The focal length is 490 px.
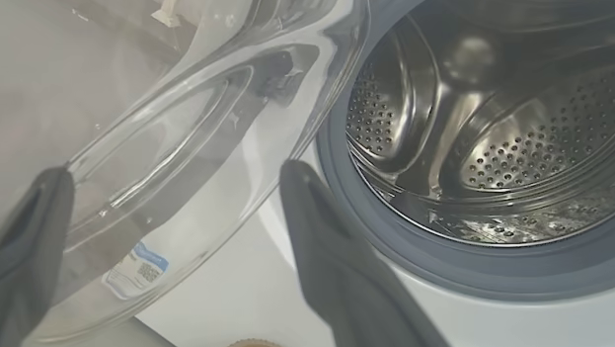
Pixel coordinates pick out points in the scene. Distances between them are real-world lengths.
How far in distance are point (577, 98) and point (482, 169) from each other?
5.77 inches

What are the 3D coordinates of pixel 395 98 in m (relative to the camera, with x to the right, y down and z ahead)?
(0.122, -0.108, 0.732)

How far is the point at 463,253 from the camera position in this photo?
51.9 cm

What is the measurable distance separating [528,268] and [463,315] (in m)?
0.077

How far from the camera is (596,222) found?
1.581ft

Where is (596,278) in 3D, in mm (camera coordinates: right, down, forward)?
(238, 84, 489)

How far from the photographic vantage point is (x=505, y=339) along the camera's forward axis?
535 millimetres

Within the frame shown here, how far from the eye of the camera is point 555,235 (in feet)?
1.634

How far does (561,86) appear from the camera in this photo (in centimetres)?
69.8

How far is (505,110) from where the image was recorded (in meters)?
0.733

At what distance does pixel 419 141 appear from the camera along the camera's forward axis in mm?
752

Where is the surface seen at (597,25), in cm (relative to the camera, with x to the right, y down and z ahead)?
(34.7, -18.1, 65.1)

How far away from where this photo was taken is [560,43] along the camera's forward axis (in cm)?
67.4

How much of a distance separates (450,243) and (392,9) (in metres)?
0.239

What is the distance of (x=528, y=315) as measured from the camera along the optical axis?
0.521m
